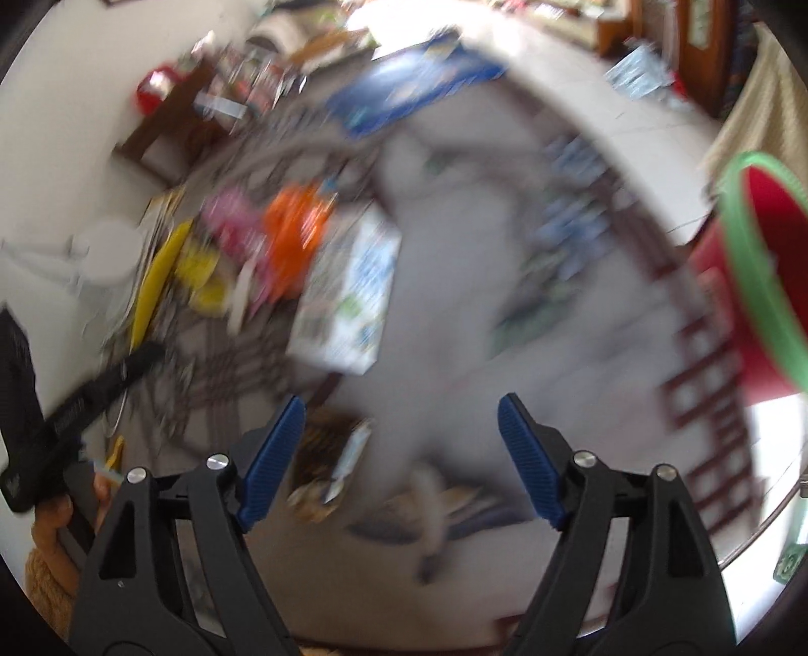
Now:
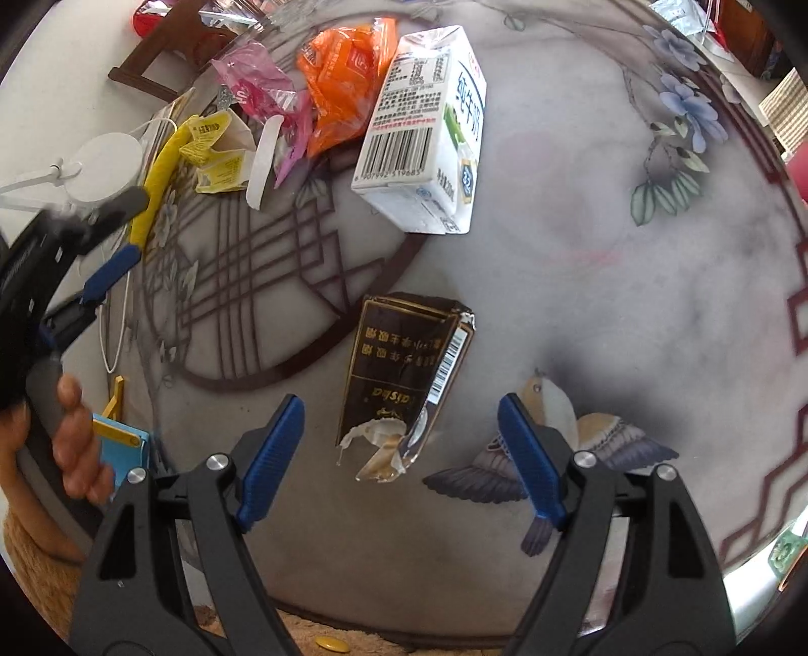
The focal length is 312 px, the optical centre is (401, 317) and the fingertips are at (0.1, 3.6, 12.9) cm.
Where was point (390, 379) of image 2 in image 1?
[318, 460]
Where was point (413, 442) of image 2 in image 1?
[329, 500]
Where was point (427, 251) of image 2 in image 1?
[345, 381]
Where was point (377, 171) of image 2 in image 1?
[306, 334]
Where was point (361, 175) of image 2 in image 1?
[297, 335]
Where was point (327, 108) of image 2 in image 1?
[283, 267]
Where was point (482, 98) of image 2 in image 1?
[392, 256]
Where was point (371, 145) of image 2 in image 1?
[303, 316]
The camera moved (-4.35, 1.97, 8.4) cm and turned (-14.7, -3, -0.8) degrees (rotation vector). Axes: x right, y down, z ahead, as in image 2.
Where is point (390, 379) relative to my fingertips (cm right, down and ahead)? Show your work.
In image 1: (318, 460)
Lens distortion: too large to triangulate
Depth by eye ≈ 13.7 cm
Right of the camera = (x - centre x) × depth / focal length = (390 - 401) × 13.7 / 312 = -0.5 cm
Down from the camera = (y - centre y) × depth / focal length = (379 - 317) × 13.7 / 312 = 2.7 cm
From the fingertips = (right, down, depth) - fingertips = (-0.5, 2.7, 13.7) - (0.1, 3.6, 12.9) = (-0.6, -0.9, 0.8) cm
Between the fingers? maybe
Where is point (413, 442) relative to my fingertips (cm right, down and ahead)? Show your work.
In image 1: (329, 500)
Lens distortion: too large to triangulate
Depth by eye ≈ 12.4 cm
Right of the camera ≈ 0.5 cm
Down from the camera ≈ 5.3 cm
From the fingertips = (right, down, depth) - fingertips = (0.5, 5.3, 12.4) - (0.1, 3.6, 12.9) = (0.4, 1.7, -0.5) cm
Between the fingers? maybe
